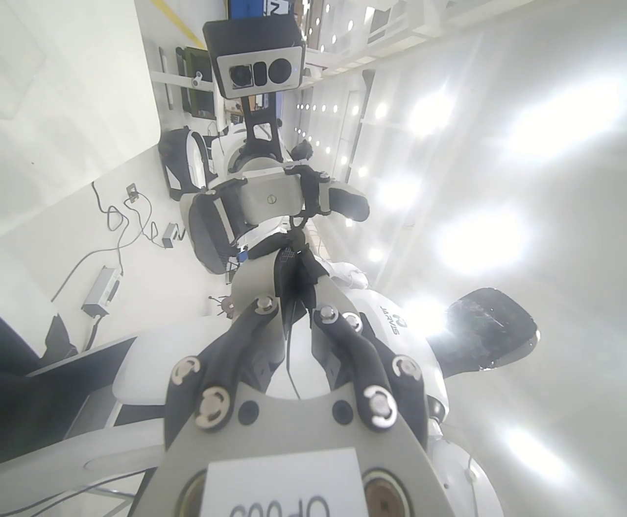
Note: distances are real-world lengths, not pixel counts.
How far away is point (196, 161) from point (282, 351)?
8.440ft

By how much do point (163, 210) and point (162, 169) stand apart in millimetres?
387

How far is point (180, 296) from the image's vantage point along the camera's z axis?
2.594 metres

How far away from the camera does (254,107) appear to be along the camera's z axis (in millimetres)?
220

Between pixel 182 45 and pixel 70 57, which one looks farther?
pixel 182 45

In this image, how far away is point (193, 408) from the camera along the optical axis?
64 mm

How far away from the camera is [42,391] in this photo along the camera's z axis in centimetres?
50.7

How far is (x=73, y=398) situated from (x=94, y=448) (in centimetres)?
33.0

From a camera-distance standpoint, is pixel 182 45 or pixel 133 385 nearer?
pixel 133 385

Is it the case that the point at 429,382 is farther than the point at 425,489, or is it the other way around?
the point at 429,382

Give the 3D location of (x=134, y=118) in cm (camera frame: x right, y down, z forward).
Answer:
(-34.9, -28.9, 45.7)

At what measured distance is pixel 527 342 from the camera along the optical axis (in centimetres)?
47.5

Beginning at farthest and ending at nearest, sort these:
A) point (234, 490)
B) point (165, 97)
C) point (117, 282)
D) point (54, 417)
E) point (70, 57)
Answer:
point (165, 97), point (117, 282), point (54, 417), point (70, 57), point (234, 490)

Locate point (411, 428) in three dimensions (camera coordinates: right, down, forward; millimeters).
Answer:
(31, 48, 61)

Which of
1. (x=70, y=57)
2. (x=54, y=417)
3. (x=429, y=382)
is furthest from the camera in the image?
(x=54, y=417)

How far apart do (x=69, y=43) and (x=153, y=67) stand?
2.287 m

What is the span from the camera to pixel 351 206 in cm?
16.4

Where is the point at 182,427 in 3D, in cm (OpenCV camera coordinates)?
(-3.3, 4.8, 6.1)

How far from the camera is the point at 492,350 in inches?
19.06

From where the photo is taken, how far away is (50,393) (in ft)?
1.693

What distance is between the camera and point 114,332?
143.8 cm

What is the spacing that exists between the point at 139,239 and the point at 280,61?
2.003 m

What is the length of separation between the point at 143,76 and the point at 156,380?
2.089 ft
